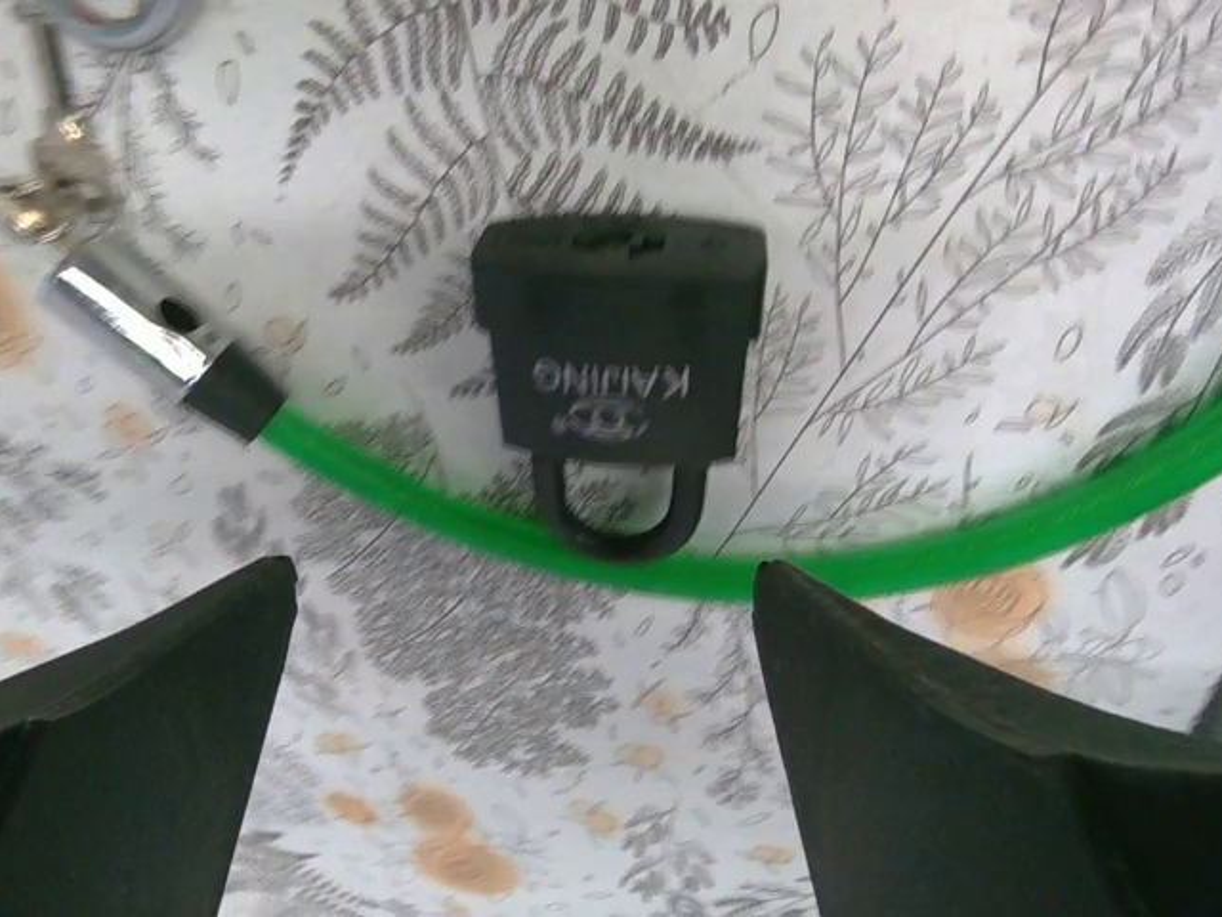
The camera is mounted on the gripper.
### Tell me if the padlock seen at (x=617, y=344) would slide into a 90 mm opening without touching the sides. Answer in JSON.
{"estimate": true}

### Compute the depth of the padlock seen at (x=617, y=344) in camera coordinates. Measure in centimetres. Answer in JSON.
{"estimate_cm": 16.0}

